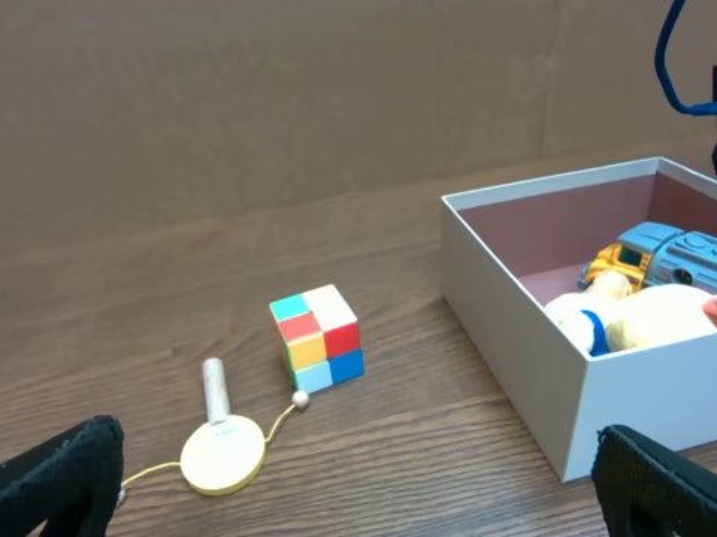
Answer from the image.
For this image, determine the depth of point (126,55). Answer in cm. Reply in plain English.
Point (126,55) sits 49.5 centimetres from the camera.
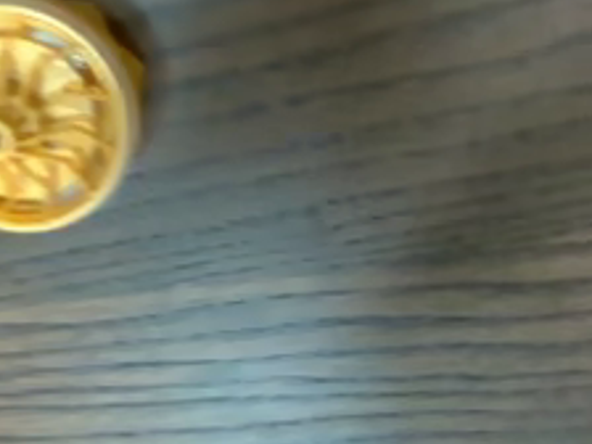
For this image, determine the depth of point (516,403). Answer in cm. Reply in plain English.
Point (516,403) sits 23.3 centimetres from the camera.
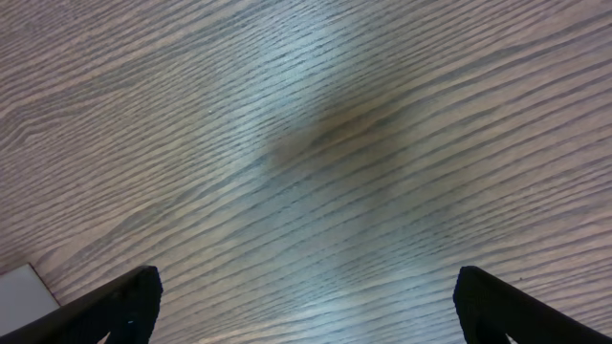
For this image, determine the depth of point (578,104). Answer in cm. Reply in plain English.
Point (578,104) sits 19.0 centimetres from the camera.
